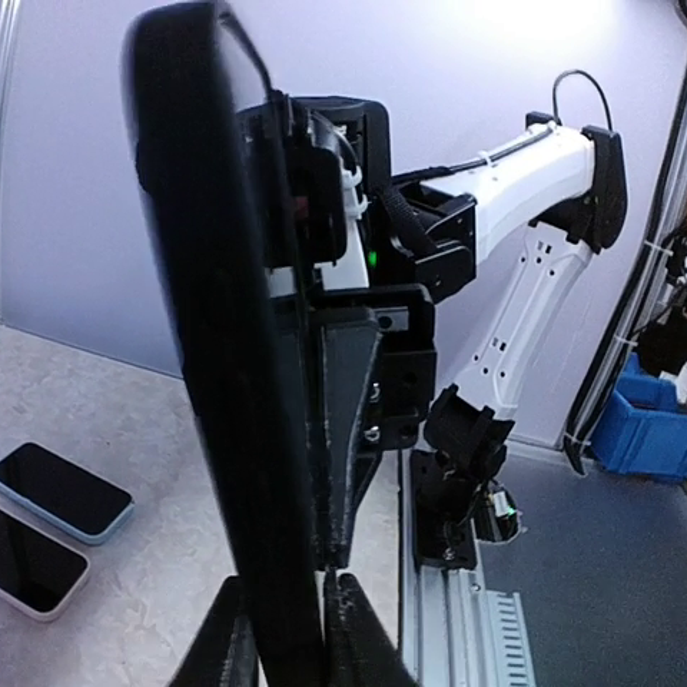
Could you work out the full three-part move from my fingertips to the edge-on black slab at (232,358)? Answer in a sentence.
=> Seen from the gripper's frame, the fingertips reach the edge-on black slab at (232,358) by moving 0.6 centimetres left, 6.4 centimetres up and 1.9 centimetres back.
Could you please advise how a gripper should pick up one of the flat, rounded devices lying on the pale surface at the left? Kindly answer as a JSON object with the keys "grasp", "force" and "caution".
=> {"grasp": "hold it by its two long side edges", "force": "gentle but firm", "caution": "avoid pressing on the glossy front face"}
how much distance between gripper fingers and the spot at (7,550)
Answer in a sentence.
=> The separation between the fingertips and the spot at (7,550) measures 38.6 centimetres.
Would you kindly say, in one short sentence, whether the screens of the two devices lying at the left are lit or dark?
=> Both screens are dark.
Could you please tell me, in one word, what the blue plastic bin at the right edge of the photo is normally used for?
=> Storage
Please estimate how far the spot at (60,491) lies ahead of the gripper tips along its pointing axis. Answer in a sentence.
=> The approach-axis offset between the TCP and the spot at (60,491) is 27.8 centimetres.
